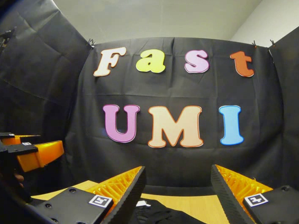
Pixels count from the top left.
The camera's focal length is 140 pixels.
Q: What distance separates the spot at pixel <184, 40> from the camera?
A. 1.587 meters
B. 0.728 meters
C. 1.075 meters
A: C.
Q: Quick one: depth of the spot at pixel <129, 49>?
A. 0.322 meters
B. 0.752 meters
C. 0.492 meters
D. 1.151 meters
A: D.
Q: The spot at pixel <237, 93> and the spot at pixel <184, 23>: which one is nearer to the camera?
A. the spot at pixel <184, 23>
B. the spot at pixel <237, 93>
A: B.
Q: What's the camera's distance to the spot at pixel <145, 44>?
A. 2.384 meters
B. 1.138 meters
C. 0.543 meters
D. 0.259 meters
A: B.
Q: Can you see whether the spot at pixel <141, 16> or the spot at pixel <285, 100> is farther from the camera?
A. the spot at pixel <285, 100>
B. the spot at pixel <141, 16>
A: B.
